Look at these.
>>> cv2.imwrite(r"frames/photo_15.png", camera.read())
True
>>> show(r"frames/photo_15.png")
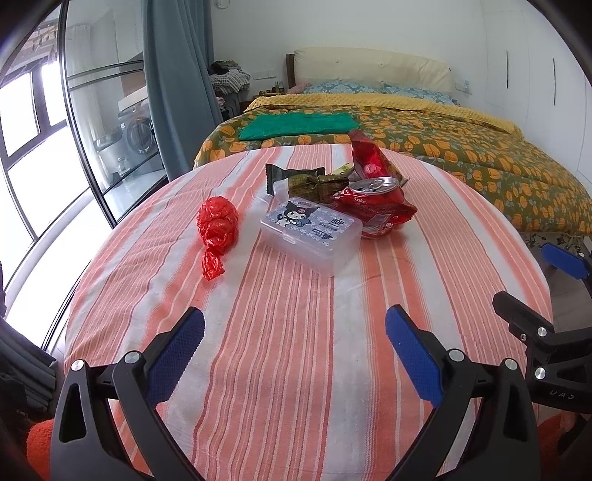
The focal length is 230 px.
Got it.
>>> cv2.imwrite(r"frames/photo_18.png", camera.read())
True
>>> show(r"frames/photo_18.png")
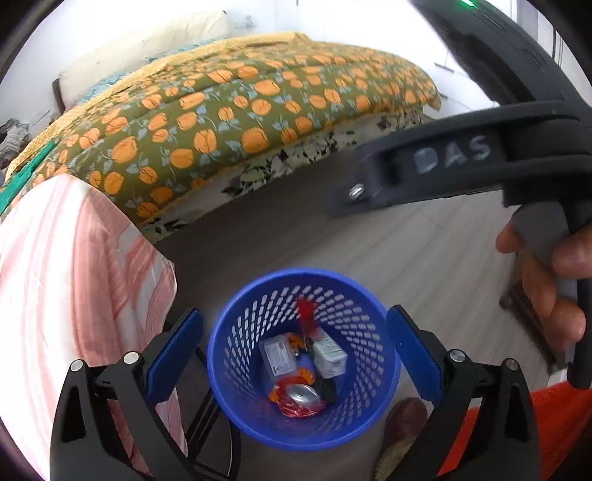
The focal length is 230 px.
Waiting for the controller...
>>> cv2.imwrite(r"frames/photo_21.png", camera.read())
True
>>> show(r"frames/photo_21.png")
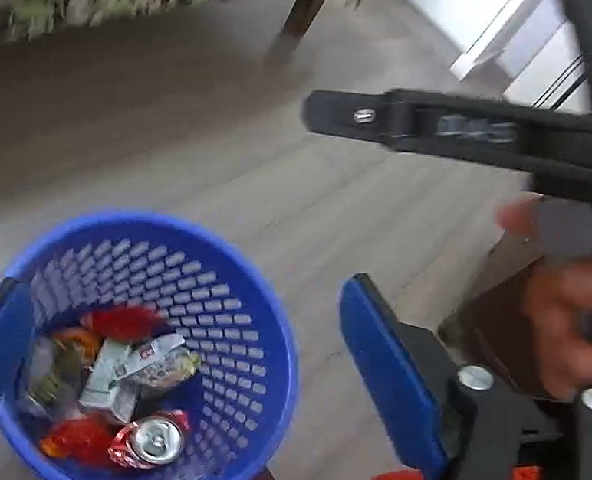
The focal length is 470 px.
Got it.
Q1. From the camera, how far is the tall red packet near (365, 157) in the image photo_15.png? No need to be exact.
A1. 24 cm

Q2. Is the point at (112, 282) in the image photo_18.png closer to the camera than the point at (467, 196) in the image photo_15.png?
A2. yes

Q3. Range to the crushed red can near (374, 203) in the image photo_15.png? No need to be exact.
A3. 21 cm

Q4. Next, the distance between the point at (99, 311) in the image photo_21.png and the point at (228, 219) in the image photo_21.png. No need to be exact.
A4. 30 cm

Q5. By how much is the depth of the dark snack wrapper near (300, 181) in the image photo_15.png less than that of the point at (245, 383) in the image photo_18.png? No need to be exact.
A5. 9 cm

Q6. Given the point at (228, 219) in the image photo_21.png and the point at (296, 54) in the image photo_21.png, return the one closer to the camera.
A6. the point at (228, 219) in the image photo_21.png

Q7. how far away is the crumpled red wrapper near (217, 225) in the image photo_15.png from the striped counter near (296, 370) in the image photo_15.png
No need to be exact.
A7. 16 cm

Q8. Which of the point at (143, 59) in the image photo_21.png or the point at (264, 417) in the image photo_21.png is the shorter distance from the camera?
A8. the point at (264, 417) in the image photo_21.png

